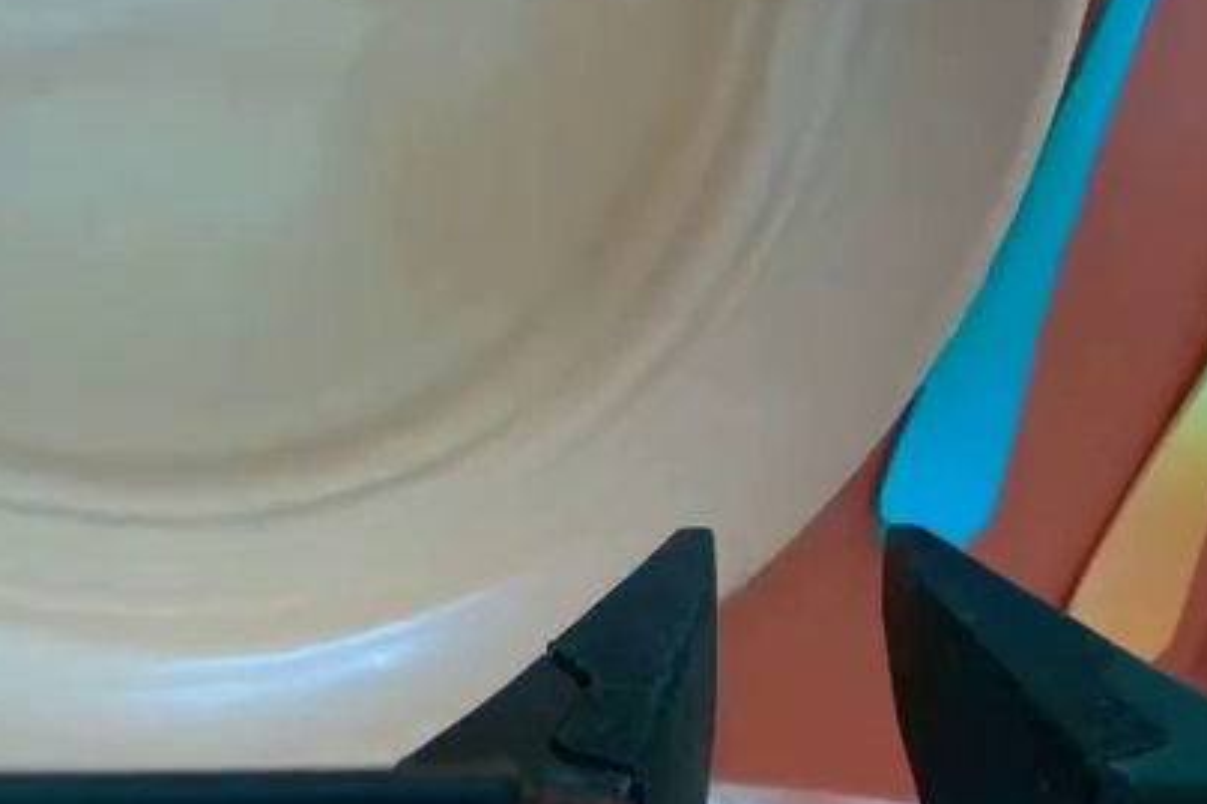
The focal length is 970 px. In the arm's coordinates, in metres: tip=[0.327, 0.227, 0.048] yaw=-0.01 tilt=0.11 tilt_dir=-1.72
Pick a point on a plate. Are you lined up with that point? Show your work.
Plate: pixel (377, 216)
Going straight down, the gripper lands at: (790, 423)
Offset right in the picture ≈ -0.059 m
Offset up in the picture ≈ 0.027 m
Picture right, in the arm's axes = (cos(yaw), sin(yaw)) = (cos(-0.01), sin(-0.01)) = (1.000, -0.010)
Picture up, in the arm's axes = (-sin(yaw), cos(yaw)) = (0.010, 1.000)
Move = offset right × picture right + offset up × picture up = -0.059 × (1.000, -0.010) + 0.027 × (0.010, 1.000) = (-0.059, 0.028) m
Goal = tip + move = (0.327, 0.227) + (-0.059, 0.028) = (0.268, 0.255) m
Distance to move = √((-0.059)² + 0.028²) = 0.065 m
Lined up (within 0.02 m)? 0.065 ≥ 0.02, so no
